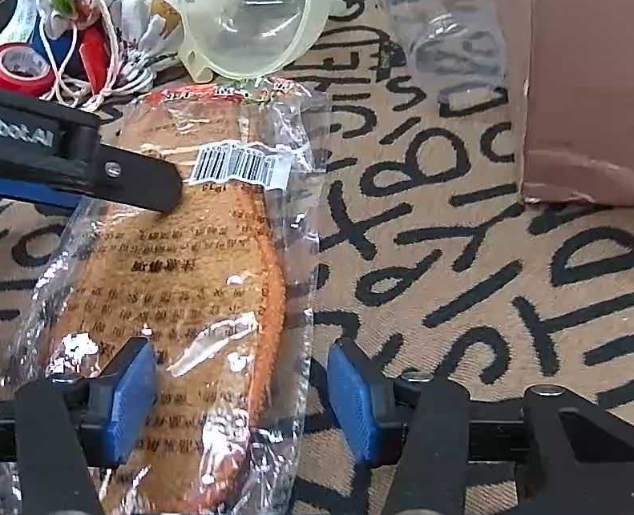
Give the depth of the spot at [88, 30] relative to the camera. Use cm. approximately 31.8 cm
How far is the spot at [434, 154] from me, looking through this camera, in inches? approximately 9.7 in
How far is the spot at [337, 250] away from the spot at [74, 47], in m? approximately 0.225 m
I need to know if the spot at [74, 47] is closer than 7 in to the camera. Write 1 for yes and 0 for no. 0
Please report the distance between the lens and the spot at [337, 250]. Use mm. approximately 212 mm
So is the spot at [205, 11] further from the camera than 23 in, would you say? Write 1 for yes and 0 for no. 0
